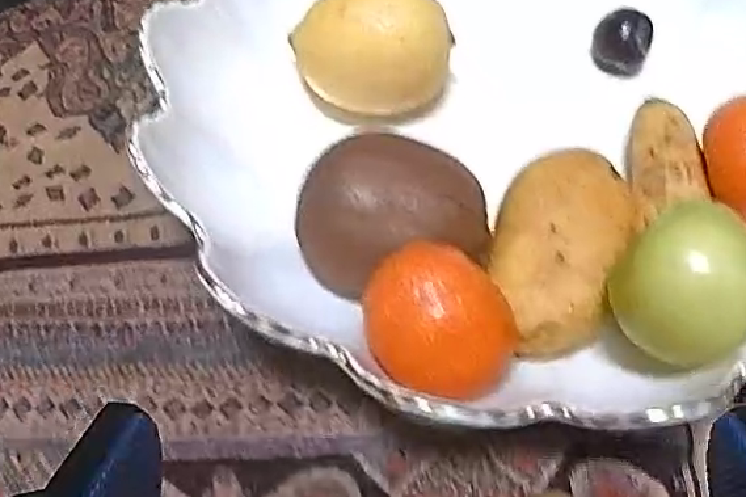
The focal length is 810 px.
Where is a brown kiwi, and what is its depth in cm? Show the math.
Location: (388, 206)
Edges: (297, 235), (478, 182)
Span in pixels = √((478 - 297)² + (235 - 182)²) = 189 px
Real span ≈ 6.1 cm
Distance = focal length · real span / span in pixels = 810 · 6.1 / 189 = 26.1 cm
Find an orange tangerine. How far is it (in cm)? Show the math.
Location: (441, 320)
Edges: (367, 282), (510, 361)
Span in pixels = √((510 - 367)² + (361 - 282)²) = 163 px
Real span ≈ 4.5 cm
Distance = focal length · real span / span in pixels = 810 · 4.5 / 163 = 22.4 cm
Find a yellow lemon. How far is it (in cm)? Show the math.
Location: (373, 45)
Edges: (293, 51), (451, 51)
Span in pixels = 451 - 293 = 158 px
Real span ≈ 6.2 cm
Distance = focal length · real span / span in pixels = 810 · 6.2 / 158 = 31.8 cm
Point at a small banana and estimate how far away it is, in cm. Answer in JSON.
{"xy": [667, 154], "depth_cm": 28.3}
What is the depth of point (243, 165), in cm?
28.7
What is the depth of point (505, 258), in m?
0.254
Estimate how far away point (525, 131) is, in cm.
32.9
